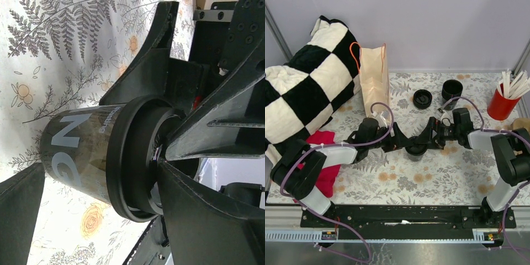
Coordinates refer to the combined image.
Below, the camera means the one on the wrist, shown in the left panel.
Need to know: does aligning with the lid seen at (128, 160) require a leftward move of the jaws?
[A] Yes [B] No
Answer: [B] No
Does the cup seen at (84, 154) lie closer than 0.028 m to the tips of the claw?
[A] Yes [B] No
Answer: [A] Yes
